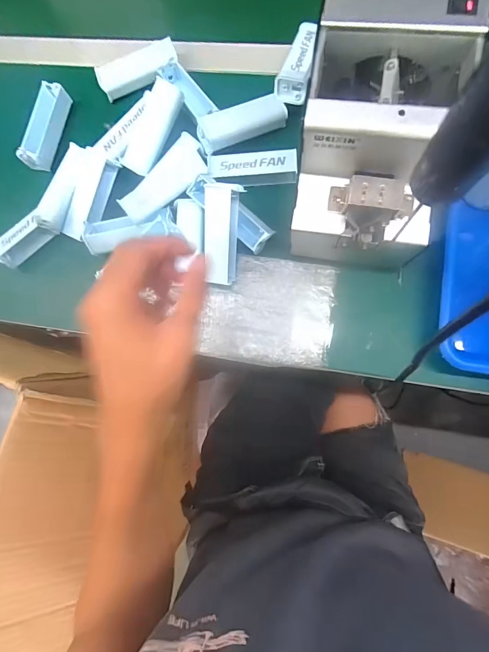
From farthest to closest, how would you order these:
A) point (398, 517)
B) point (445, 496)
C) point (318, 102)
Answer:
point (445, 496)
point (398, 517)
point (318, 102)

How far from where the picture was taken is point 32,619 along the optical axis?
34.1cm

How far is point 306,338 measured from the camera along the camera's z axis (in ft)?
1.266

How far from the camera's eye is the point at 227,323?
393 mm

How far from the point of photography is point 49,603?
34.8cm

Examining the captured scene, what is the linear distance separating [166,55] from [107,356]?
0.402 meters

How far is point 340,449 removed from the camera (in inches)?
20.60

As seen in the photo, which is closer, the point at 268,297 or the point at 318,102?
the point at 318,102

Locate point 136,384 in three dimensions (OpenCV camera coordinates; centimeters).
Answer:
(-7.1, 3.9, 23.0)

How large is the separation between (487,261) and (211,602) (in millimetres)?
445

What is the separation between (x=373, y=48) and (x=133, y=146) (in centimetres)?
26.3

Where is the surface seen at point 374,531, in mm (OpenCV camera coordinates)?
(157, 249, 422)

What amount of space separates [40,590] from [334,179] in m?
0.484

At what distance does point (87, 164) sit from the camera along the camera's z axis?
401mm

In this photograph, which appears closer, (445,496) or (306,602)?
(306,602)

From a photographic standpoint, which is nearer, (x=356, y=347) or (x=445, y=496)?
(x=356, y=347)

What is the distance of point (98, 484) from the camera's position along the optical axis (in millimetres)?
280

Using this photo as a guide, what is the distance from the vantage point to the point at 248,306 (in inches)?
15.53

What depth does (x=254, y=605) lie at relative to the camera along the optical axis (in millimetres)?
247

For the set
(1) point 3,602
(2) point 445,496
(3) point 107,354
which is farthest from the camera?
(2) point 445,496

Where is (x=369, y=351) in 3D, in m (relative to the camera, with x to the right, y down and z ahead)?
(0.135, 0.028, 0.377)

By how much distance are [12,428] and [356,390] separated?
448 mm

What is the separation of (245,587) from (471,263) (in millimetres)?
416
